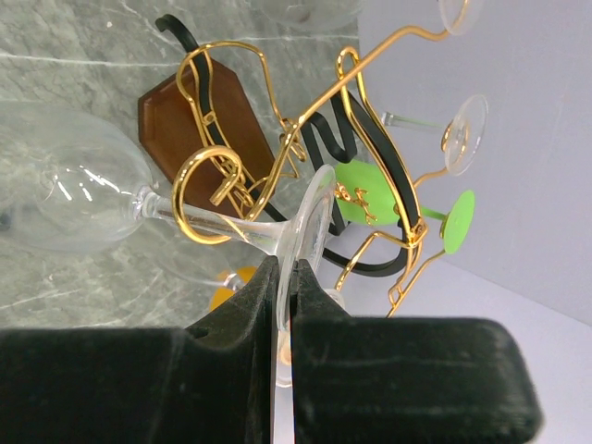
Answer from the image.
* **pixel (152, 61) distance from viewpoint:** 36.9 cm.
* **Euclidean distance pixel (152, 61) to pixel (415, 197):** 29.9 cm.
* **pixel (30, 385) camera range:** 3.0 cm.
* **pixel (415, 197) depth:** 25.0 cm.
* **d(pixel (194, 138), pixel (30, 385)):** 41.1 cm.
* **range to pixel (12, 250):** 34.0 cm.
